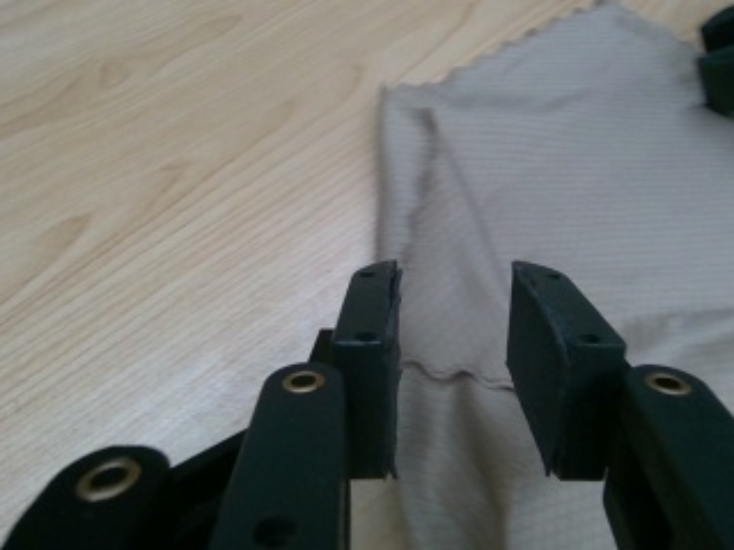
Query: Need to know if the point at x=368, y=273 is further from the camera than the point at x=613, y=92. Answer yes or no.
Result: No.
Query: Is the point at x=397, y=40 more distant from the camera than 0.4 m? Answer yes or no.
Result: No.
Query: How much distance separates the camera from the point at x=551, y=303?
Result: 0.082 m.
Query: Give an estimate of the distance between the point at x=368, y=273 and the point at x=551, y=303.
Result: 0.036 m.
Query: Find the distance between the point at x=239, y=262 and the point at x=627, y=390.
Result: 0.127 m.
